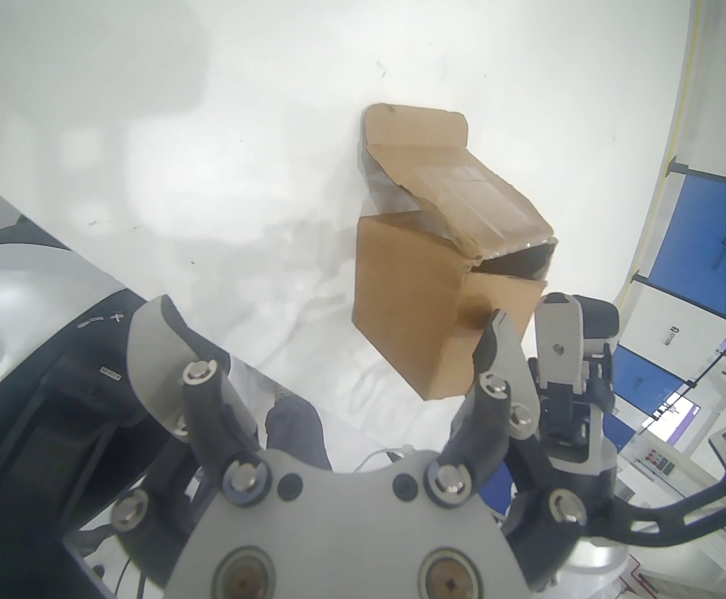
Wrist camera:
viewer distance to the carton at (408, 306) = 14.5 centimeters
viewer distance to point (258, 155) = 12.2 centimeters
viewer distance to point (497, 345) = 10.1 centimeters
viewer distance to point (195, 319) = 14.5 centimeters
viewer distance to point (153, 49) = 8.8 centimeters
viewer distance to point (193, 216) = 12.2 centimeters
